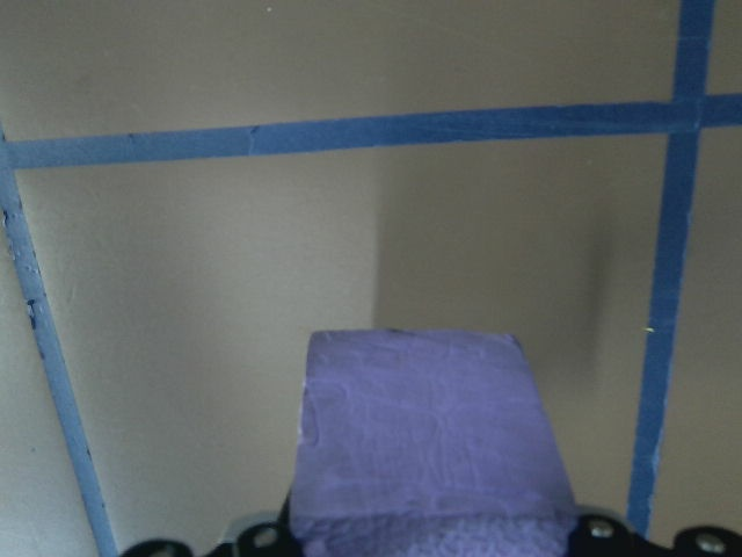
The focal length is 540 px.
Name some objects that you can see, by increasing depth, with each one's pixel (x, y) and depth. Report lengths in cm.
blue tape: [639, 117], 17.0 cm
blue tape: [677, 181], 17.5 cm
blue tape: [27, 267], 21.0 cm

